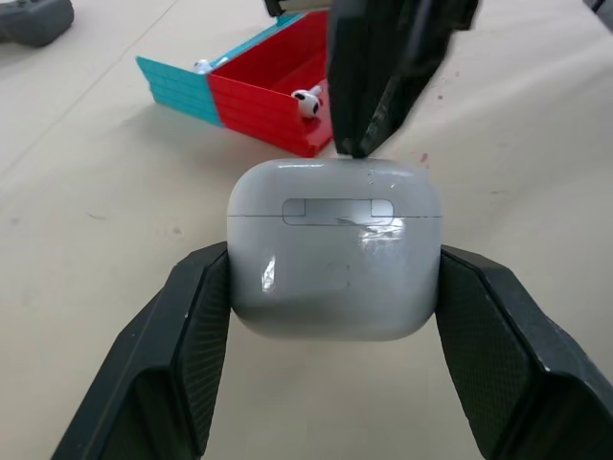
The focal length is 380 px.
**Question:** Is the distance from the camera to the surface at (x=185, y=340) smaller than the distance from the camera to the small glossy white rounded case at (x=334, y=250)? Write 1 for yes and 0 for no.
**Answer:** 1

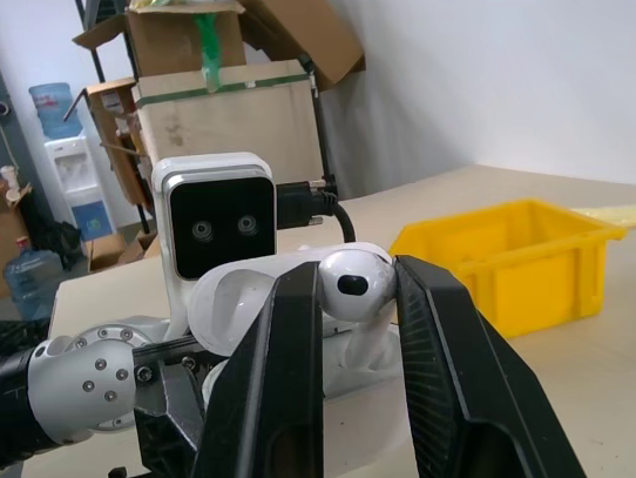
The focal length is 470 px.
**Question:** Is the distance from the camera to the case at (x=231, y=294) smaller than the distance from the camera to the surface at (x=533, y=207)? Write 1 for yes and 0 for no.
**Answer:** 1

